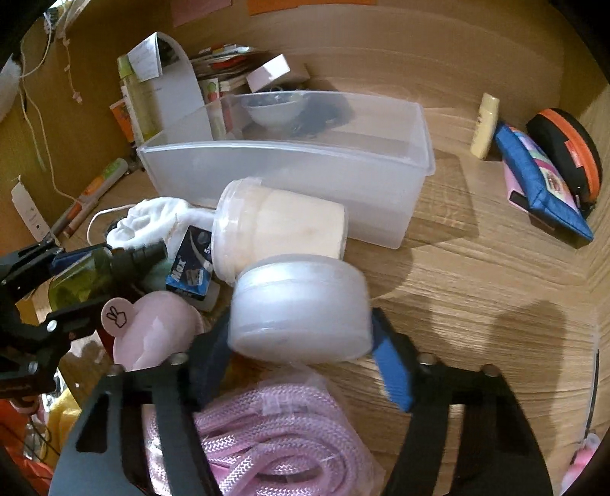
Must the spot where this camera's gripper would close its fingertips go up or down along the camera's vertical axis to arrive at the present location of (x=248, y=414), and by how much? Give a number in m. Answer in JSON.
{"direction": "down", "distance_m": 0.036}

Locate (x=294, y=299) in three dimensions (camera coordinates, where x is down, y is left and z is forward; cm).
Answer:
(1.6, 0.2, 8.3)

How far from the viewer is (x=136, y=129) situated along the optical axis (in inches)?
11.58

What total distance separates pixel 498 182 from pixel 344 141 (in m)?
0.216

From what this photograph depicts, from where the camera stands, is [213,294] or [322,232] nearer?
[322,232]

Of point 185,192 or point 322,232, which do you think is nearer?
point 322,232

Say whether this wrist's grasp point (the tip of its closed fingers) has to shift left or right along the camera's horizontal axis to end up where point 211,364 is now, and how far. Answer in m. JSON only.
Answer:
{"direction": "left", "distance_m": 0.034}

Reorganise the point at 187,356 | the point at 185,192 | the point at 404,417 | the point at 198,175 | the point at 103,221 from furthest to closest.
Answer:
1. the point at 103,221
2. the point at 185,192
3. the point at 198,175
4. the point at 404,417
5. the point at 187,356

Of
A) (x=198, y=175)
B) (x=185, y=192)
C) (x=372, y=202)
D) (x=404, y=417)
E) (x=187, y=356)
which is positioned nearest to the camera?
(x=187, y=356)

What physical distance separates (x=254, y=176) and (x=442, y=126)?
0.321 metres

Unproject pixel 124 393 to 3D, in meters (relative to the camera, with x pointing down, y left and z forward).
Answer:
(0.047, 0.059, 0.051)

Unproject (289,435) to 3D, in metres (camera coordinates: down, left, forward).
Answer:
(0.076, 0.005, 0.077)

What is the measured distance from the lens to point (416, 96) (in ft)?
0.884

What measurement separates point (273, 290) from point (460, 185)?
0.249 metres

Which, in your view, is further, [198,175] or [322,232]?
[198,175]

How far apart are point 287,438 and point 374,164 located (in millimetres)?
142

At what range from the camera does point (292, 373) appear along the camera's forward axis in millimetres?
101

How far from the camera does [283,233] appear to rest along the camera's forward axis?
0.115 m

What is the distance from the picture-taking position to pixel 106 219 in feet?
0.804

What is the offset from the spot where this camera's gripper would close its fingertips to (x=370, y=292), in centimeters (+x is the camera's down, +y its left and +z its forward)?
(-1.1, -4.4, 2.0)

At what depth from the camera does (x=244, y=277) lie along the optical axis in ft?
0.319

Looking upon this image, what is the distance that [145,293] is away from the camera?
131 mm

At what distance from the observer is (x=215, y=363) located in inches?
3.08

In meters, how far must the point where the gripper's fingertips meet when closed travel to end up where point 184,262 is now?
0.083

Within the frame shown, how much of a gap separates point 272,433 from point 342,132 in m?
0.298

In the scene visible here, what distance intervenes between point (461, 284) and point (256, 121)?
31.5 centimetres

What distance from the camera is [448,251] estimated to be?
0.162 meters
